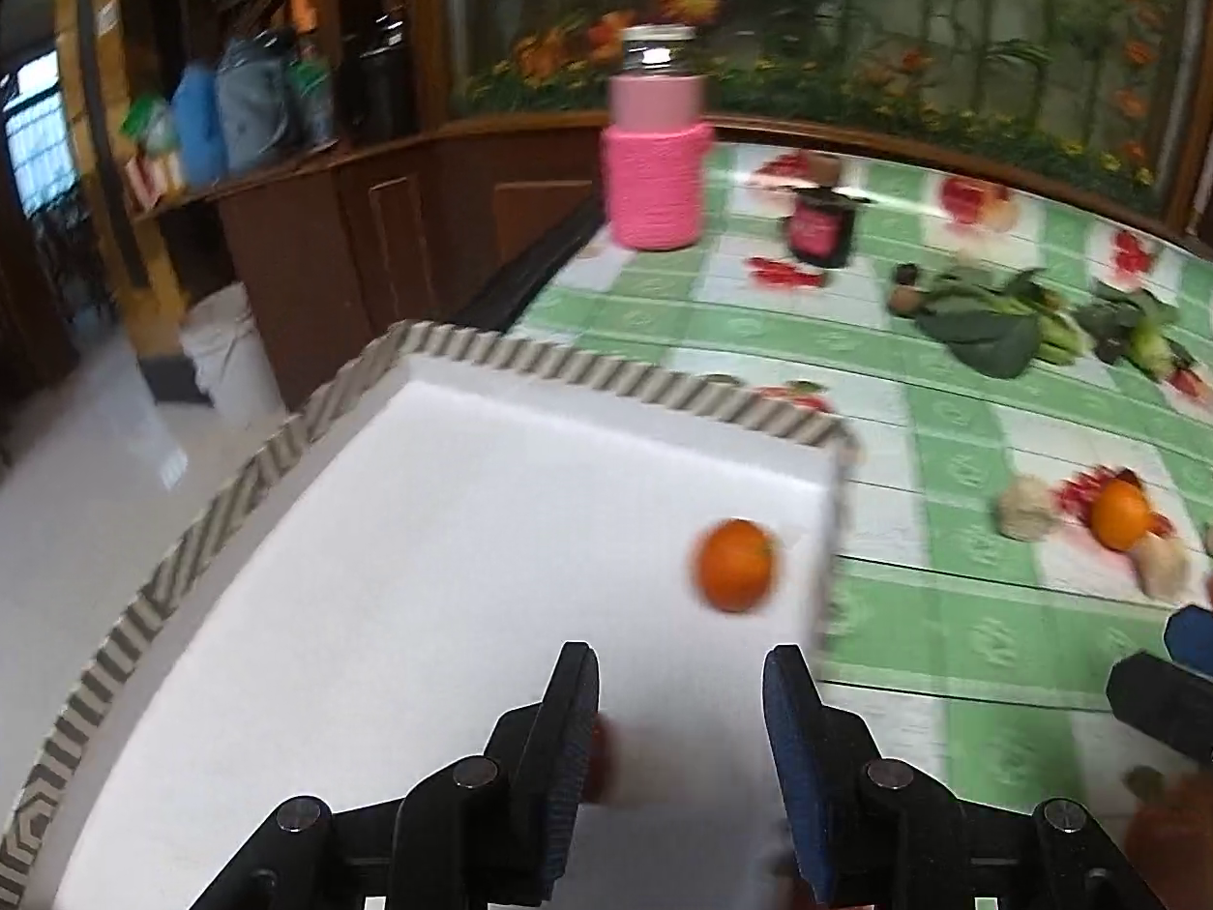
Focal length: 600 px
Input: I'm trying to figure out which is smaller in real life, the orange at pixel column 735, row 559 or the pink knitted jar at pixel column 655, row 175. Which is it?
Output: The orange
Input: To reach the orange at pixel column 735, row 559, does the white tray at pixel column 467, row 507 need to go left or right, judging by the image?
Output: Right
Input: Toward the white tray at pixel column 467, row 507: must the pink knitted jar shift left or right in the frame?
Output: Left
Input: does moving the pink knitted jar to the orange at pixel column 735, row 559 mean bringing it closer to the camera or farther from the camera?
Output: Closer
